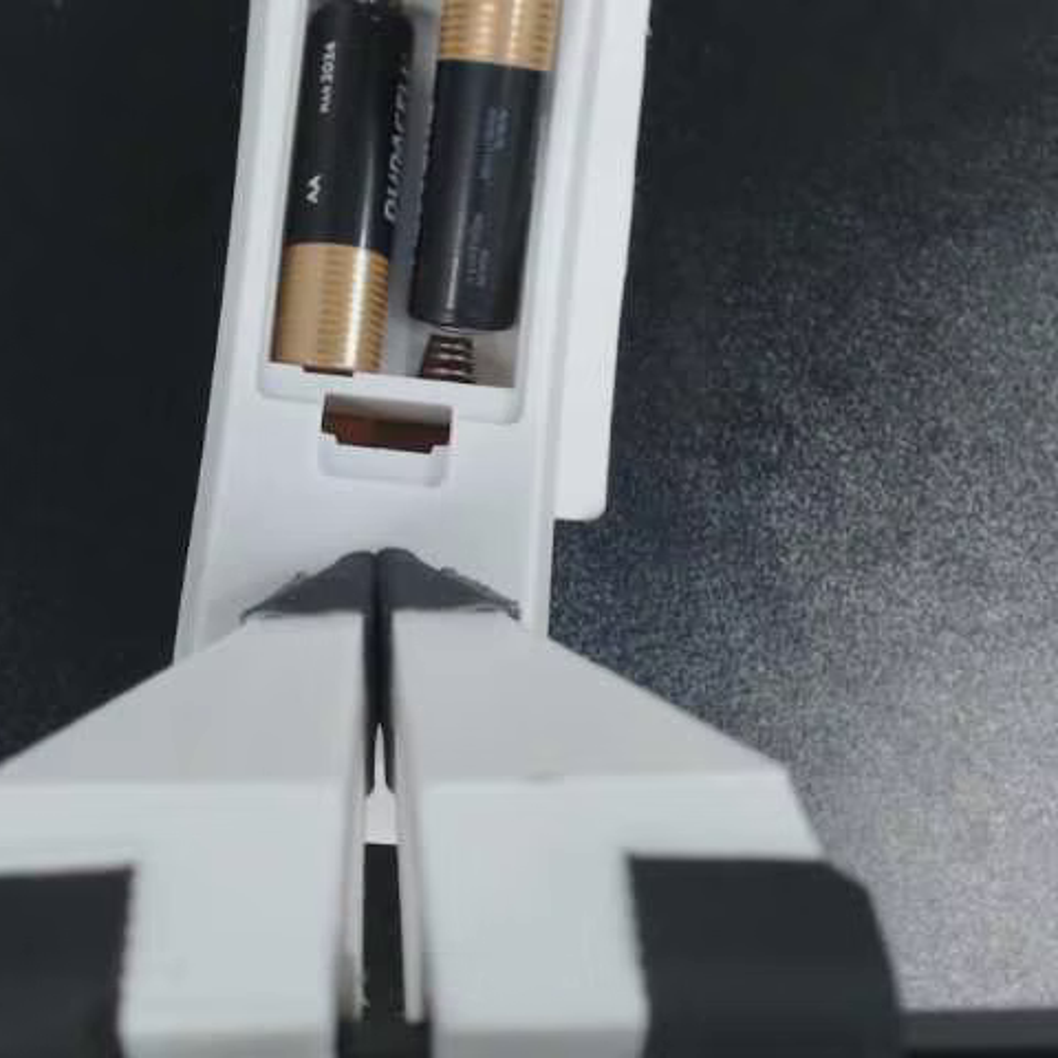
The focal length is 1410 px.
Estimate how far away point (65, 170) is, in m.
0.192
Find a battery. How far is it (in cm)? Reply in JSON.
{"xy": [349, 133], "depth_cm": 17.0}
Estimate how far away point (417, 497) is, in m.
0.165
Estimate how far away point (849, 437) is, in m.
0.195
